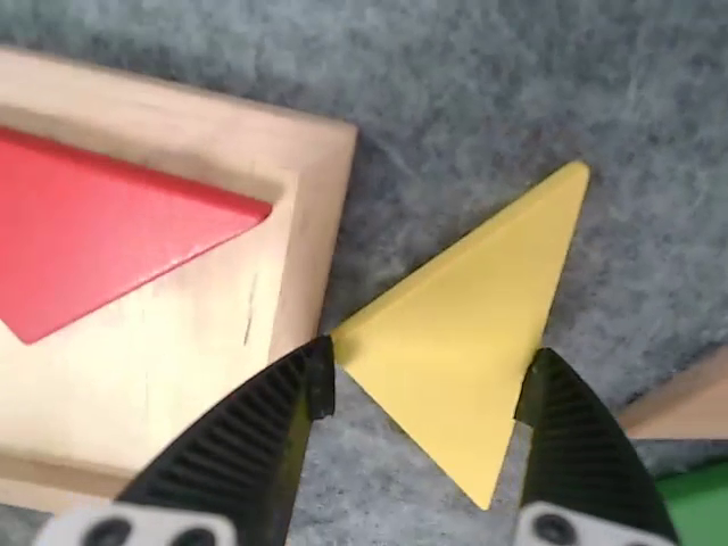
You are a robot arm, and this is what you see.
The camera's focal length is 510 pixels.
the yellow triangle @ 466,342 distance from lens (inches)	5
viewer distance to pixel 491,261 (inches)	4
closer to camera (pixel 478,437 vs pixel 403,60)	pixel 403,60
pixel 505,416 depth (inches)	5
